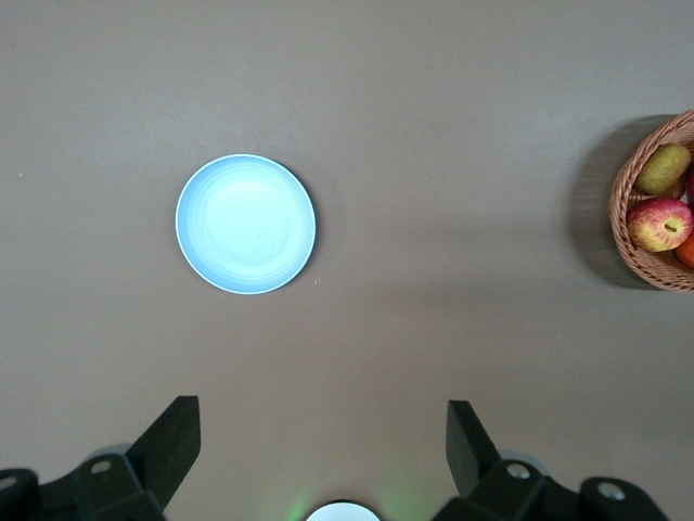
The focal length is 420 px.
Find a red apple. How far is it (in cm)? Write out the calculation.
Position in the image: (662, 221)
Edges: (660, 198), (660, 251)
Apparent size = 251 - 198 = 53 px
True size ~ 7.0 cm
Distance from the camera = focal length * true size / apparent size = 420 * 7.0 / 53 = 55.5 cm
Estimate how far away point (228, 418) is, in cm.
68.6
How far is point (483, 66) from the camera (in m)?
0.572
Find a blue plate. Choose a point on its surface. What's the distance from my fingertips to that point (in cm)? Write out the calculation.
Where the fingertips would meet: at (324, 424), depth ~ 16.4 cm
Blue plate: at (244, 212), depth ~ 60.9 cm
Forward = object depth - fingertip depth = 60.9 - 16.4 = 44.5 cm
Right of the fingertips ~ -14.3 cm
Down from the fingertips ~ -13.9 cm
Distance = sqrt(forward**2 + right**2 + down**2) = sqrt(44.5**2 + (-14.3)**2 + (-13.9)**2) = 48.8 cm
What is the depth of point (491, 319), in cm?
64.9
